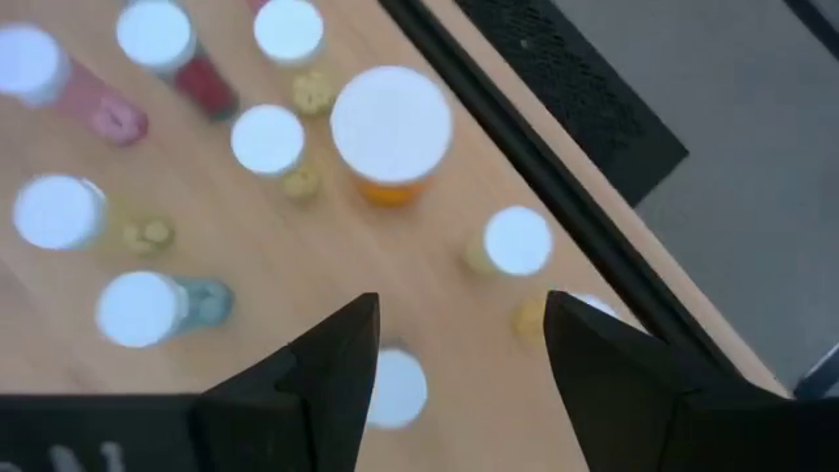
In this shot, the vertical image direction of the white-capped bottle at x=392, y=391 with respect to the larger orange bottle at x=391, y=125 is down.
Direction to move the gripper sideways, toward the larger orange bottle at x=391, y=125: left.
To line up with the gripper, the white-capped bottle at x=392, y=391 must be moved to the right in this image.
